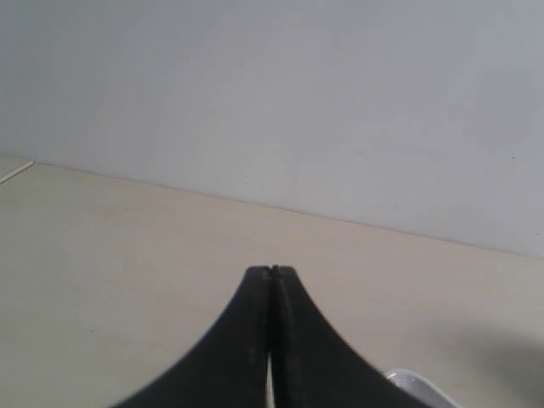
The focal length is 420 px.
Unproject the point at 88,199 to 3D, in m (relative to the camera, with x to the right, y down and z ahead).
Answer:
(-0.266, 0.021, 0.616)

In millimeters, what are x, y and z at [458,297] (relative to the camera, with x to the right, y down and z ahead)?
(250, 149, 560)

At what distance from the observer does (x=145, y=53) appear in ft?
1.994

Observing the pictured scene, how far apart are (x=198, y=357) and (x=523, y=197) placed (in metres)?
0.726

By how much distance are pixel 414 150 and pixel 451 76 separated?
11.6cm

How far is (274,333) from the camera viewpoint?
0.098 m

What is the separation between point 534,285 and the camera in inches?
24.83

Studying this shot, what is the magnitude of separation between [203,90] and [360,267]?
34.3 cm

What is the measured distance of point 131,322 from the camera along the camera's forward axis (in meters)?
0.406

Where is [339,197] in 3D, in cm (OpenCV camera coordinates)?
(11.4, 2.1, 69.0)

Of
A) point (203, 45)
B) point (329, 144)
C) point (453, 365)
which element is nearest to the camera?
point (453, 365)

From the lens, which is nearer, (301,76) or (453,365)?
(453,365)

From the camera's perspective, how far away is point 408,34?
0.575 meters

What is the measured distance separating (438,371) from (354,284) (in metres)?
0.143

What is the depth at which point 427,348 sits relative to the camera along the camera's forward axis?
45.3 cm

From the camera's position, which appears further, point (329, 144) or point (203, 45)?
point (329, 144)

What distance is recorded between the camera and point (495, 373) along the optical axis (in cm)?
43.7

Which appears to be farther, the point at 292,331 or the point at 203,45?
the point at 203,45

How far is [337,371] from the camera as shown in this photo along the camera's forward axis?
6.9cm

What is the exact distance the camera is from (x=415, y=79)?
1.972 feet

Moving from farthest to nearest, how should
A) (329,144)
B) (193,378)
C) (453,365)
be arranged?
(329,144), (453,365), (193,378)

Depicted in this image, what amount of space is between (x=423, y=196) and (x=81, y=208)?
1.708 ft

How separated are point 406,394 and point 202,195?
2.129 ft
